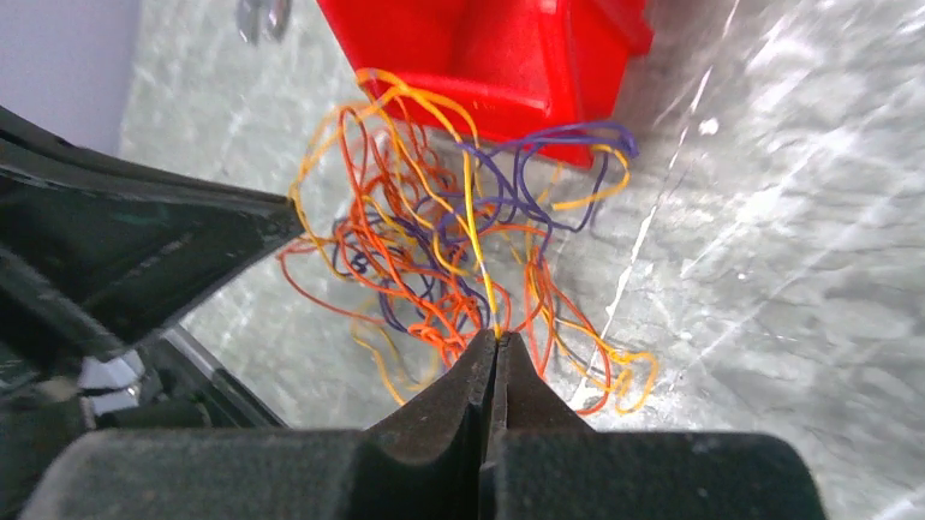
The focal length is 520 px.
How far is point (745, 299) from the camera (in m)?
0.200
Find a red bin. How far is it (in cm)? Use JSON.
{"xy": [521, 53], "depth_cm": 24.9}
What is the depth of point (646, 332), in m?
0.220
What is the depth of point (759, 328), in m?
0.197
